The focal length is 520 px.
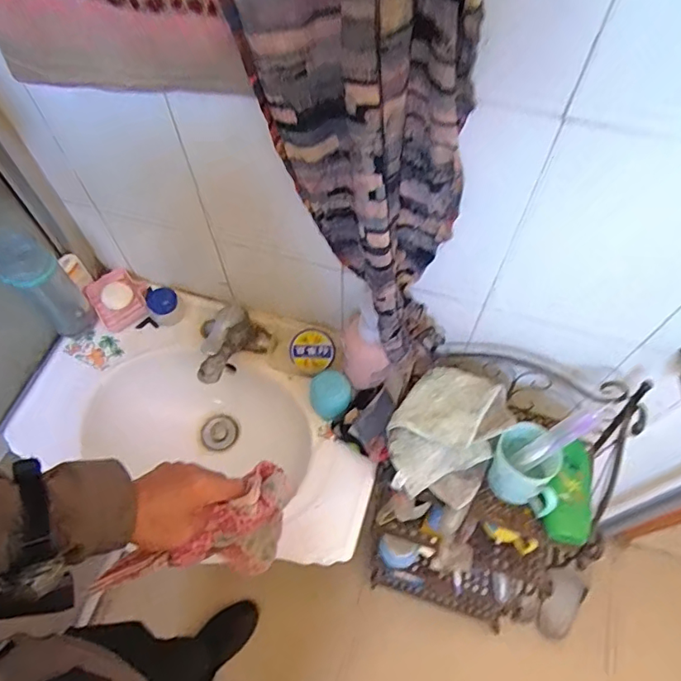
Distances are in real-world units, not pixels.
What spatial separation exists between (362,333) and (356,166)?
30.2 centimetres

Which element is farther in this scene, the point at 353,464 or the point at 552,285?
the point at 353,464

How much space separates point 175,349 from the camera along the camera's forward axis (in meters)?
0.880

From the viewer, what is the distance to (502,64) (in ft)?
1.341

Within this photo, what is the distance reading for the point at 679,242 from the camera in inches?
20.35

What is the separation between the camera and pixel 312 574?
4.274 feet

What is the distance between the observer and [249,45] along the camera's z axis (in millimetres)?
446

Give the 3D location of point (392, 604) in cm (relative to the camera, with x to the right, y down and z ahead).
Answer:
(12.1, 62.7, 125.8)

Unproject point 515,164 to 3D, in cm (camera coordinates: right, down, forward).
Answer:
(16.8, -16.9, 50.1)

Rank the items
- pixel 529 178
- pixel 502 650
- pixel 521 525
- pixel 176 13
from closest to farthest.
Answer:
pixel 176 13 < pixel 529 178 < pixel 521 525 < pixel 502 650

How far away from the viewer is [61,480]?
17.83 inches

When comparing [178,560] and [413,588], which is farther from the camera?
[413,588]

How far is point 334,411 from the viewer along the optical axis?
0.788 metres

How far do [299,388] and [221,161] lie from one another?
0.363 metres

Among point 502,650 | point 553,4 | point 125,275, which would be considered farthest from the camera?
point 502,650

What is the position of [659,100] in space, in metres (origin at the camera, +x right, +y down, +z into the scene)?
(0.249, -0.188, 0.408)

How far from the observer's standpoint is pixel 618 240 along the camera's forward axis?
54.1 cm

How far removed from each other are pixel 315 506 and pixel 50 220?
62.8 cm

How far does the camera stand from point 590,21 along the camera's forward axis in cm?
37.2

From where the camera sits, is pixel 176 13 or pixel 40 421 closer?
pixel 176 13

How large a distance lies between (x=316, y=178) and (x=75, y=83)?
0.851 feet

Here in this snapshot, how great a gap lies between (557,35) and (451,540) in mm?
748

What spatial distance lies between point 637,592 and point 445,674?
0.504 metres
